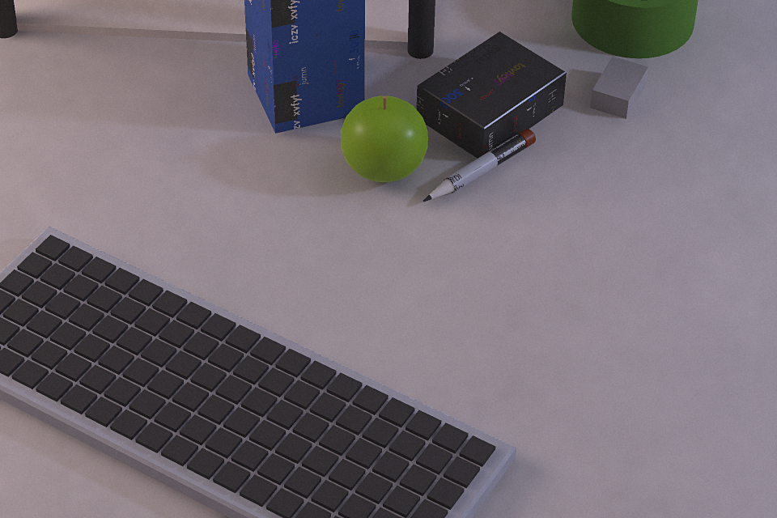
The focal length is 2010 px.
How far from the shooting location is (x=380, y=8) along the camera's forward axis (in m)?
1.522

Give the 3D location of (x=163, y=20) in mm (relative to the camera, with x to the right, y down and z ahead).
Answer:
(-169, -179, 1508)

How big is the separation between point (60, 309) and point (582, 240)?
0.352 m

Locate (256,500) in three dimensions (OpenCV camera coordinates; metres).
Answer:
(-0.078, 0.142, 1.181)

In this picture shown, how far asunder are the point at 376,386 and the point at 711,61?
16.36 inches

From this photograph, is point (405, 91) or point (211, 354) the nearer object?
point (211, 354)

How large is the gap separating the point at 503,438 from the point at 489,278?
5.37 inches

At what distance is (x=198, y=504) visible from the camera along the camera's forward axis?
47.24 inches

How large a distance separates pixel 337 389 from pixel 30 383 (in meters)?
0.190

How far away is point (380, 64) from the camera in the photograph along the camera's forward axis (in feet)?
4.879

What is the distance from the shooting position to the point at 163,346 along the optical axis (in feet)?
4.151

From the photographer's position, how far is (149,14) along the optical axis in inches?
59.57

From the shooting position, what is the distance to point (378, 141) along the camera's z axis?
4.457ft

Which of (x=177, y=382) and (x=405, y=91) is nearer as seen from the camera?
(x=177, y=382)

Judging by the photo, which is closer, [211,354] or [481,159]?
[211,354]

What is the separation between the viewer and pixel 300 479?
46.96 inches

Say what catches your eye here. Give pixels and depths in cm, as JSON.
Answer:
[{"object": "block", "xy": [619, 87], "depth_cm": 144.6}, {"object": "marker", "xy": [484, 163], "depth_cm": 139.8}]

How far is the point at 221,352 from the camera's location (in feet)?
4.142
